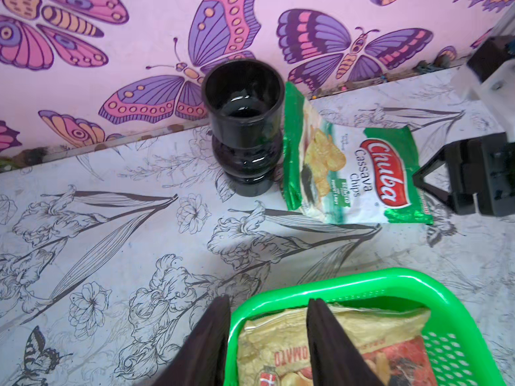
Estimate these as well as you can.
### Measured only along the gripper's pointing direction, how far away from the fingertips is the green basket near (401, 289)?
10.2 centimetres

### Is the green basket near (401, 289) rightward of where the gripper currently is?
yes

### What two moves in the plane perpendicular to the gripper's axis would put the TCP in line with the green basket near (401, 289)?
14.0 centimetres right / 11.5 centimetres down

